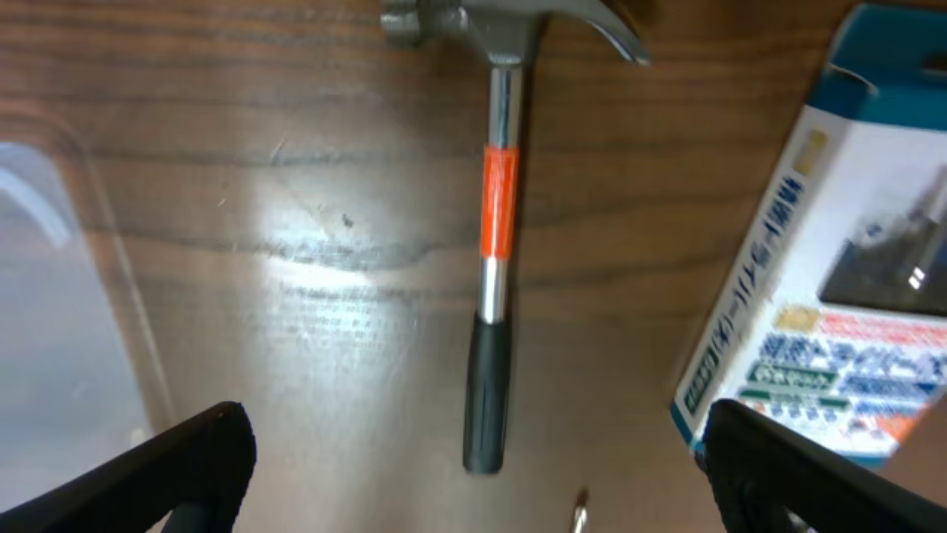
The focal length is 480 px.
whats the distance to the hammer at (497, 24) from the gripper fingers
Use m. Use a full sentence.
From the end effector fingertips to the hammer at (497, 24) it is 0.094 m.
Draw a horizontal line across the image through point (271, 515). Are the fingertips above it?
Yes.
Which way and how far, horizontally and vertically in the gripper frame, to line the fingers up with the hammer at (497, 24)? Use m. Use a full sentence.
To line the gripper up with the hammer at (497, 24) in its own frame, it should move 0.007 m right and 0.076 m up.
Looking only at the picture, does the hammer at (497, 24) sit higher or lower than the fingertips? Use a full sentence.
The hammer at (497, 24) is higher in the picture.
